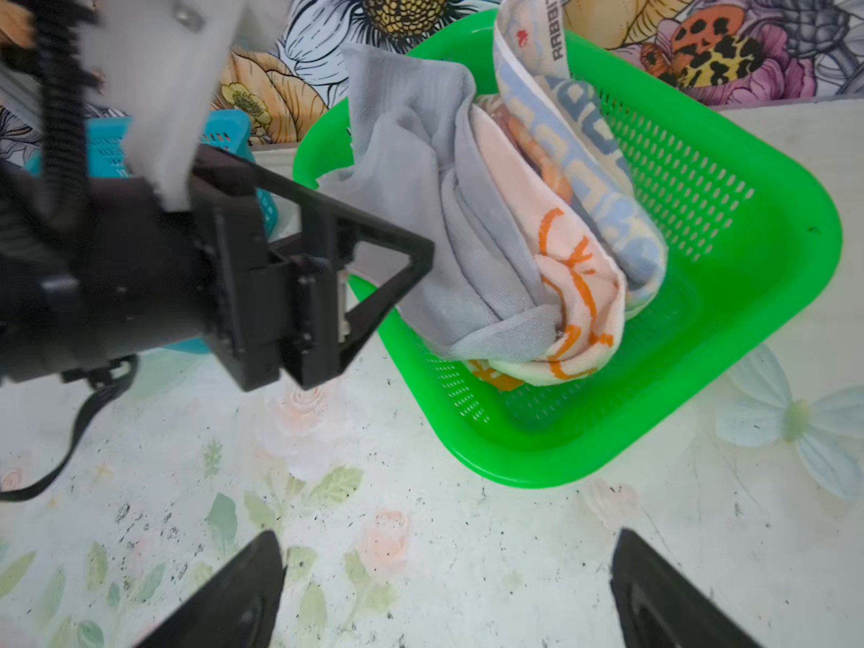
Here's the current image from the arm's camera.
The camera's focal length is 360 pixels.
How big is the sideways gap from the hand to the green basket seen at x=742, y=212, and which way (cm)? 20.3 centimeters right
Estimate the sideways and vertical offset of the flowered towel seen at x=551, y=102 from the gripper's line of sight. (Unit: cm) 8.5 centimeters right, 11.7 centimeters up
Test item: indicate whether the grey towel seen at x=483, y=311 is located left or right of the gripper. right
By how much should the gripper move forward to bring its tips level with the grey towel seen at x=483, y=311 (cm)? 16.8 centimeters
The green basket seen at x=742, y=212 is how far from the camera (cm)? 24.4 centimeters
Along the direction of approach, how far does the flowered towel seen at x=551, y=102 lie ahead of the tips (cm)? 26.3 centimeters
